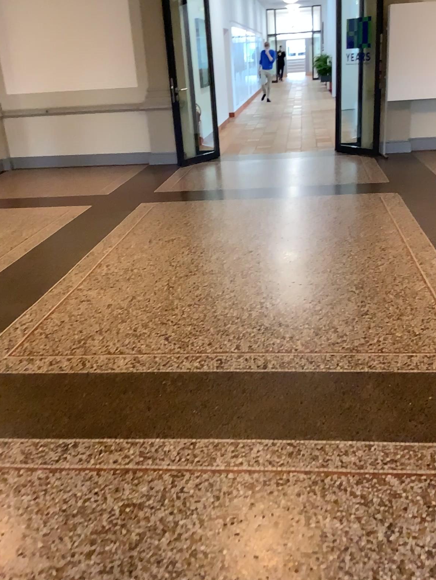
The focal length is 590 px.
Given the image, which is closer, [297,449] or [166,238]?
[297,449]

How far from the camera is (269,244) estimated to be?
4.66 m

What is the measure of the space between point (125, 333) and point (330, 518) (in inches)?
69.4

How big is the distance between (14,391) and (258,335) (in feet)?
4.16

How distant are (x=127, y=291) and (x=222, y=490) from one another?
210cm

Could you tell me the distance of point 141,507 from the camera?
2.06 m

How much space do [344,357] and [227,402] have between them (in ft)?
2.22

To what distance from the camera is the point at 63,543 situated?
1.93 metres

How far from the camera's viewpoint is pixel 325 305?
3.53 m

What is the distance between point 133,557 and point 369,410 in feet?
3.75

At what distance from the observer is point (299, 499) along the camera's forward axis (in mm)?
2032

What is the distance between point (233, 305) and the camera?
11.9 feet

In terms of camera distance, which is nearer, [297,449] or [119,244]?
[297,449]

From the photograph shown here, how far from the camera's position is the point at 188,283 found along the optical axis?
4.04 meters

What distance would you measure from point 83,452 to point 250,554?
838mm

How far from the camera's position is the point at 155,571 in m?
1.80

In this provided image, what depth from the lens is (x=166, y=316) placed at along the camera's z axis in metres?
3.54

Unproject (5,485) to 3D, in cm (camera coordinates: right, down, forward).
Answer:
(-78, 72, 221)

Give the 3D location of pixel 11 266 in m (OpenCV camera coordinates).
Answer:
(-1.62, -0.18, 4.65)

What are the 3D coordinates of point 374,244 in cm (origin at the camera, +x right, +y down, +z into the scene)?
(120, -35, 446)
